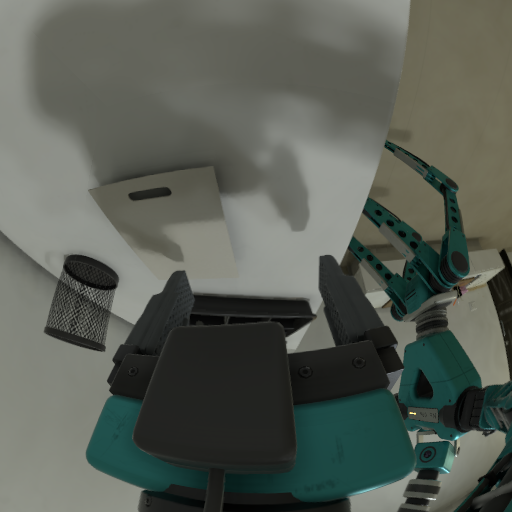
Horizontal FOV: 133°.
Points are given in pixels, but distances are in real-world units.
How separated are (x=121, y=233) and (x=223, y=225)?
0.266 ft

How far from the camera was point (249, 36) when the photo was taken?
2.46 inches

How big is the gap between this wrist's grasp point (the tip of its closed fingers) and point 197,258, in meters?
0.054

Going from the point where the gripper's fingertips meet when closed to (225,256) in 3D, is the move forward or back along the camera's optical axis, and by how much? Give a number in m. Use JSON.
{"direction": "forward", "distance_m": 0.021}

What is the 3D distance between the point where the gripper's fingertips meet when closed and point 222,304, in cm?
14.8

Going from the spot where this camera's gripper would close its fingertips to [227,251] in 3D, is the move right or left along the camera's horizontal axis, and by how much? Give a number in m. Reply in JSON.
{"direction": "left", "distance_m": 0.020}

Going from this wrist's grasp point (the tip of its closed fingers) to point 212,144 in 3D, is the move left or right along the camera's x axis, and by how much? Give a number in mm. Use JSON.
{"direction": "left", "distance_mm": 23}

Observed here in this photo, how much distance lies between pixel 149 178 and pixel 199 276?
118mm

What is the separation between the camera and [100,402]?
11.62 inches

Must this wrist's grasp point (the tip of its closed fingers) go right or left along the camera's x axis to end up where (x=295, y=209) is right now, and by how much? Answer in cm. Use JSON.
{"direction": "right", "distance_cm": 3.2}

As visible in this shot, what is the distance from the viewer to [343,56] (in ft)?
0.223

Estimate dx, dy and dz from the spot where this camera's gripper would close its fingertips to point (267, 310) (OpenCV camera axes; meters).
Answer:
(0.018, 0.058, 0.141)

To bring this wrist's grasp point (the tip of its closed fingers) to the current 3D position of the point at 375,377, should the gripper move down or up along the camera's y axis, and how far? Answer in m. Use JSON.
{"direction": "down", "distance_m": 0.020}

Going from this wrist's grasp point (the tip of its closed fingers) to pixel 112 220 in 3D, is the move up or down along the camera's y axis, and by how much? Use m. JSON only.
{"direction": "up", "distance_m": 0.042}

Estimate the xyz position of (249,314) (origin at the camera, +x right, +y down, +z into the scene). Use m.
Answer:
(-0.009, 0.077, 0.284)

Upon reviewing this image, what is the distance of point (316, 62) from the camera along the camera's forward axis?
0.073m

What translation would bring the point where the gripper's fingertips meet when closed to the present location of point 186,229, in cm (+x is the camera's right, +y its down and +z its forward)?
(-4.6, -3.5, -1.0)

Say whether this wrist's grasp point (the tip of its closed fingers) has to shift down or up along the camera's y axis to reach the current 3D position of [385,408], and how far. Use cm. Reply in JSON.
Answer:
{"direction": "down", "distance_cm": 2.4}

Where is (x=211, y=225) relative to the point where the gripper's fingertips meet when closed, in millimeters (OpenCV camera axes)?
(-28, -38, -12)
